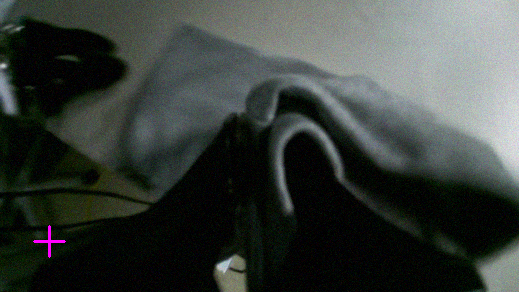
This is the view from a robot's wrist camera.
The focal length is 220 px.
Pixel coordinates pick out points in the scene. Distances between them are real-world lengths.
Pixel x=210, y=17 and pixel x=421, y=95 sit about 24.7 cm from each other.
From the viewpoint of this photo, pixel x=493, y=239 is 17.7 cm away.
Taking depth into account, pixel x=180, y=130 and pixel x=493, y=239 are 31.1 cm apart.
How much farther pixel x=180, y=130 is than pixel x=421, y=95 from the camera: 4.6 cm.
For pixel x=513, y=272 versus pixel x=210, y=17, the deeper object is pixel x=210, y=17.
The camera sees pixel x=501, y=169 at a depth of 18.9 cm.
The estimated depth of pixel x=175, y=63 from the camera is 27.1 cm.
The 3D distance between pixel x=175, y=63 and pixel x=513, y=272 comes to 39.3 cm.
